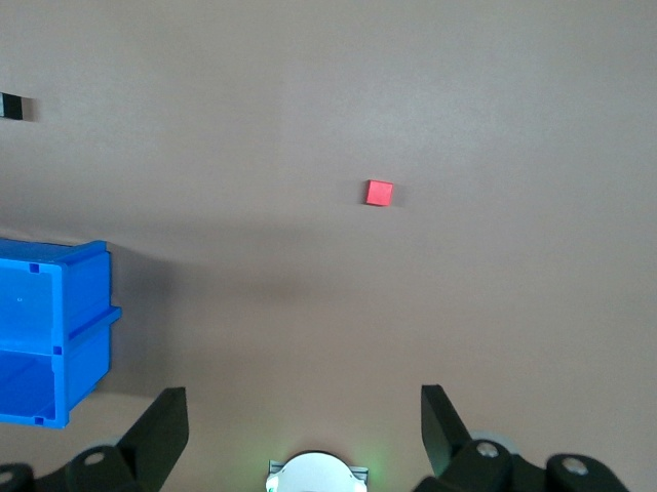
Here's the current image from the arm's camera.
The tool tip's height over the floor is 49 cm.
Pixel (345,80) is 0 cm above the floor.
